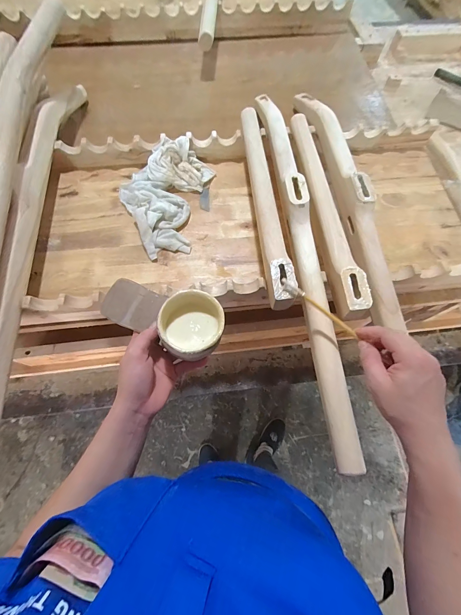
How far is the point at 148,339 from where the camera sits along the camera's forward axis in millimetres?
349

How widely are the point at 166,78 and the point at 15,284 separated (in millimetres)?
653

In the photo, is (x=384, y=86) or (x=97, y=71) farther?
(x=384, y=86)

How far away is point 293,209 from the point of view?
43.5 centimetres

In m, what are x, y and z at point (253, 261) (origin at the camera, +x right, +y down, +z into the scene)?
(0.042, -0.082, 0.503)

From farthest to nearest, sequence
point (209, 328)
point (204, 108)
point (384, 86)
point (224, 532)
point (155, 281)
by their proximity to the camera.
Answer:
point (384, 86) > point (204, 108) > point (155, 281) > point (209, 328) > point (224, 532)

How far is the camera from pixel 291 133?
1.793 ft

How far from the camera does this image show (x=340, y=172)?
479 mm

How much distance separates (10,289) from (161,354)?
236mm

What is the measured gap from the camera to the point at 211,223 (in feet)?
1.742

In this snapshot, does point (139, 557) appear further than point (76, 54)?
No

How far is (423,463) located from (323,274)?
0.878 ft

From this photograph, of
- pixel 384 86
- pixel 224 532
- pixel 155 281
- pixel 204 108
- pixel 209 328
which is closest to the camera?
pixel 224 532

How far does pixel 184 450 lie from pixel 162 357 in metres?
1.014

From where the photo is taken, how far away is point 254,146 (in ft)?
1.649

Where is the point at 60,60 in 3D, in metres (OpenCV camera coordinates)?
(-0.444, -0.643, 0.730)

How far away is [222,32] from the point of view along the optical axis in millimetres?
775

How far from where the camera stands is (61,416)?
4.058 feet

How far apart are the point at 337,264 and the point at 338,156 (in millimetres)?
230

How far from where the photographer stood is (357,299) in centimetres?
36.8

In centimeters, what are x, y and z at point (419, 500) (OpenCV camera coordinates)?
(18.1, 18.4, 26.8)

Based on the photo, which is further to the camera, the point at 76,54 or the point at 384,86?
the point at 384,86

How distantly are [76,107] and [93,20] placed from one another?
0.301m
